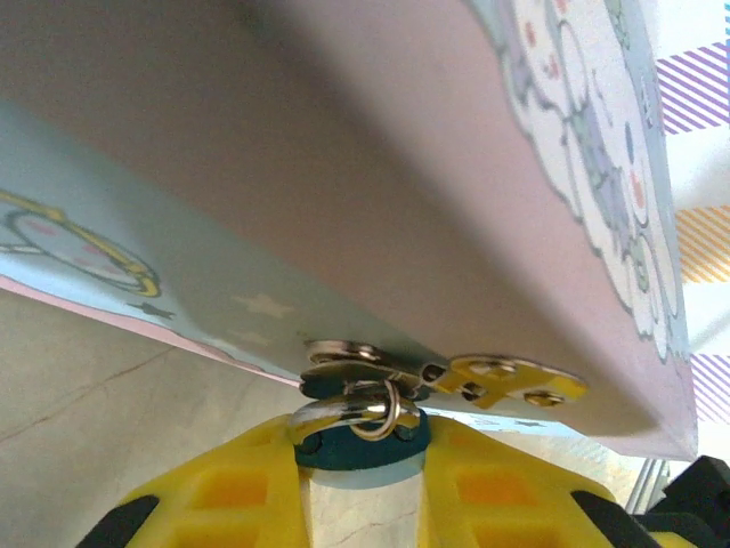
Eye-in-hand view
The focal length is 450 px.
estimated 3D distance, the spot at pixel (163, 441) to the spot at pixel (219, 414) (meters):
0.014
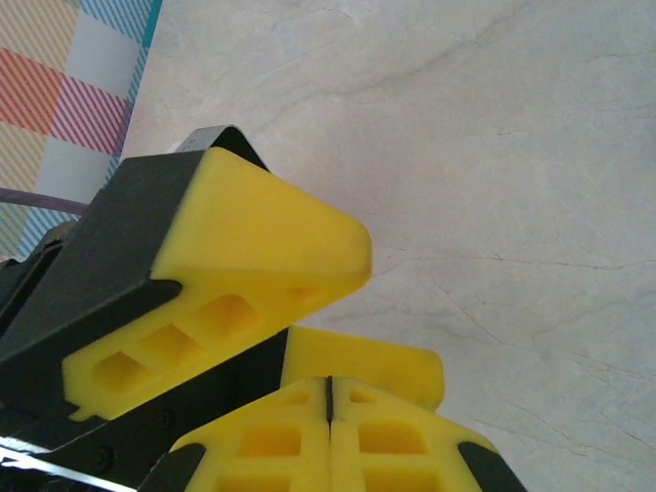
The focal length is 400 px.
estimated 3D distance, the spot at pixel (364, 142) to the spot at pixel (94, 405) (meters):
0.280
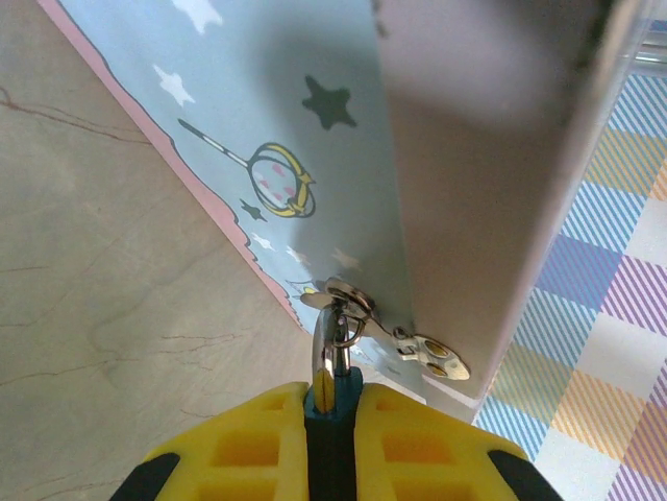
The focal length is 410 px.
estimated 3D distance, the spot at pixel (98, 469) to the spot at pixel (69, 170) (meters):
0.079
